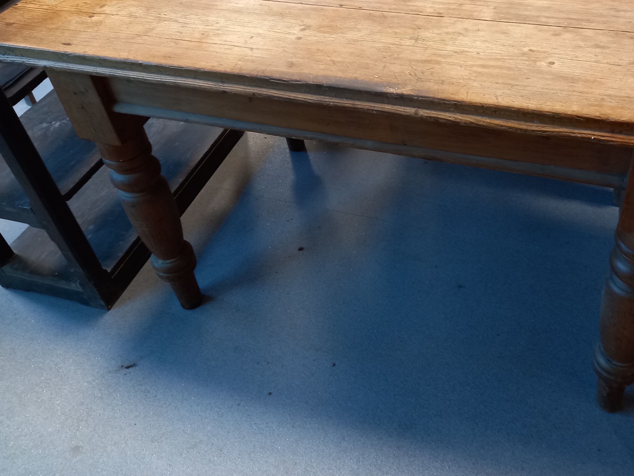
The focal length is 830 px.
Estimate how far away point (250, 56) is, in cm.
162.7
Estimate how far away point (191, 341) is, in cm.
234.6
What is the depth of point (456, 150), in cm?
165.4
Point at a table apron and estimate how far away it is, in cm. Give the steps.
Location: (380, 131)
Edge pixels: (112, 92), (628, 167)
Apparent span = √((628 - 112)² + (167 - 92)²) = 521 px
True span ≈ 105.0 cm
Distance from the camera = focal length × true span / apparent span = 830 × 105.0 / 521 = 167.3 cm
